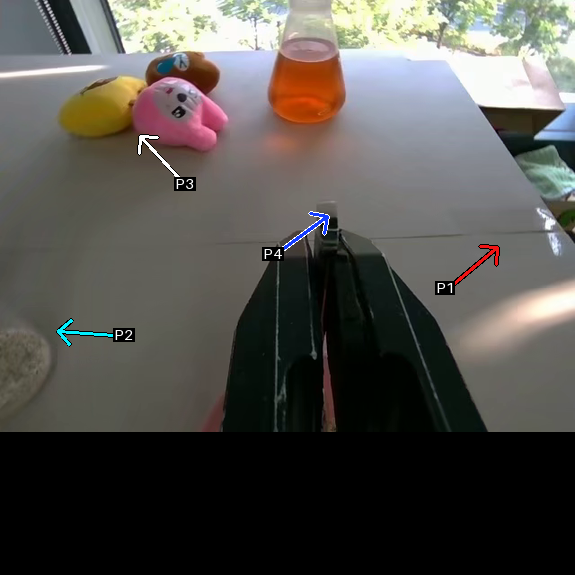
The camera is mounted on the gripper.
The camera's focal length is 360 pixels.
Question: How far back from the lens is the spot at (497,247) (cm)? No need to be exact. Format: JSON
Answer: {"result_cm": 30}

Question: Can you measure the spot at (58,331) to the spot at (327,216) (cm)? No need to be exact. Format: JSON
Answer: {"result_cm": 23}

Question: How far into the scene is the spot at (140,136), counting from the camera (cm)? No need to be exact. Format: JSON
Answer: {"result_cm": 43}

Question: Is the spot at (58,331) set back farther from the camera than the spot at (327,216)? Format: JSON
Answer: {"result": true}

